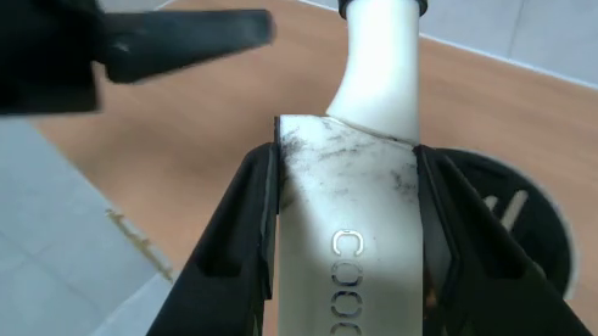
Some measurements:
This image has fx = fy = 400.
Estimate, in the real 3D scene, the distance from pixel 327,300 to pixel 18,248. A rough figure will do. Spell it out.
one hundred thirteen centimetres
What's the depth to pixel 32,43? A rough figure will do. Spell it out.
fourteen centimetres
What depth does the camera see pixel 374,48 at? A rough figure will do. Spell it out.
thirteen centimetres
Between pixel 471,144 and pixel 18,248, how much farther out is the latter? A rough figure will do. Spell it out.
forty-three centimetres
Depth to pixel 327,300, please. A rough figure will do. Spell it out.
twelve centimetres
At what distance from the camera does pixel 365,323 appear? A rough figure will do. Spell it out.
twelve centimetres
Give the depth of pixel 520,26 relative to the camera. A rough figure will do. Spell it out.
sixty-one centimetres
